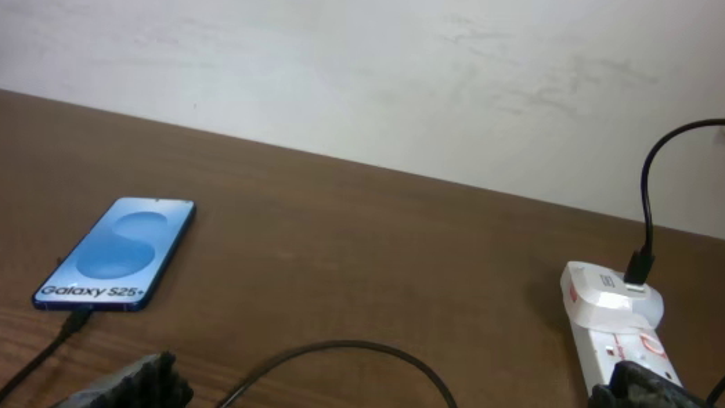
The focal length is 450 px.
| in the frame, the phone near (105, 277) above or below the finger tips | above |
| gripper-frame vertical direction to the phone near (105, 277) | down |
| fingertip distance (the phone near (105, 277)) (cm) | 33.0 |
